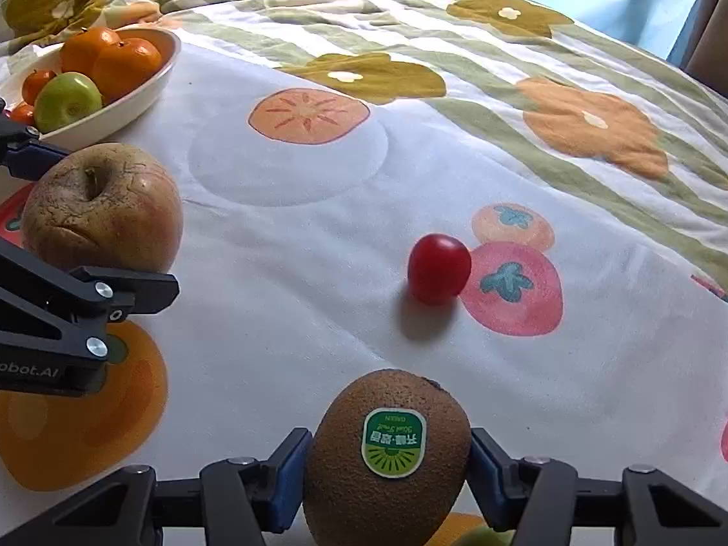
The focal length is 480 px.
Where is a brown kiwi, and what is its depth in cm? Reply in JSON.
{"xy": [387, 476], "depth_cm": 11.5}
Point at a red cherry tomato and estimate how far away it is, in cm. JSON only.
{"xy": [438, 268], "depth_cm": 21.9}
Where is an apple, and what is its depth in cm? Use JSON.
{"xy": [102, 209], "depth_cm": 14.8}
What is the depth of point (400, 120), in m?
0.322
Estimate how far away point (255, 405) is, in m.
0.194
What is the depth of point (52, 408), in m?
0.181
